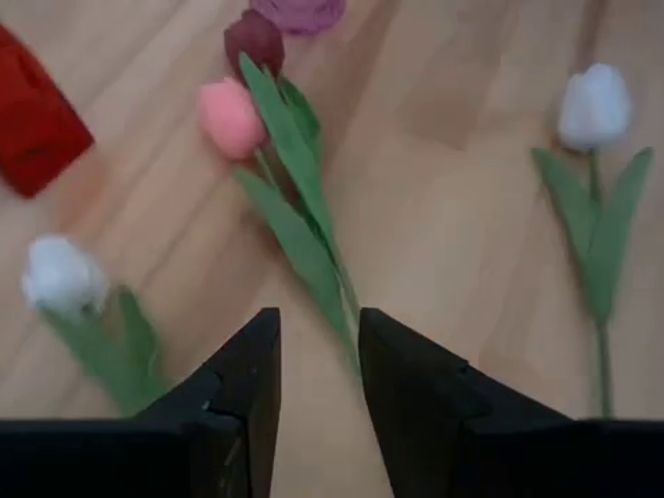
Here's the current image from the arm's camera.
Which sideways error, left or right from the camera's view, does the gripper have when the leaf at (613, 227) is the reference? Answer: left
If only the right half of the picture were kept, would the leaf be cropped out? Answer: no
